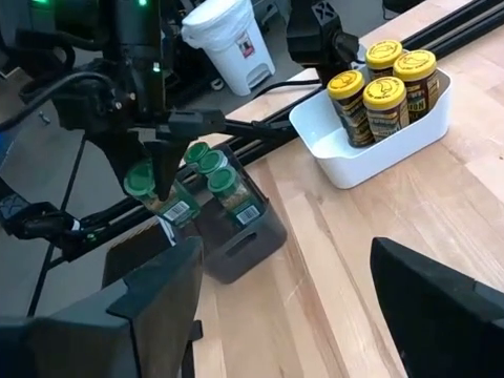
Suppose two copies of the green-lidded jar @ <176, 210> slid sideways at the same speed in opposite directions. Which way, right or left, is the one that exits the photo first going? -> Left.
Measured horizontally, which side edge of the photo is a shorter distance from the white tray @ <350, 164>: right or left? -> Right.
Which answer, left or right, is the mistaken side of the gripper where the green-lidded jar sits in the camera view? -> Right.
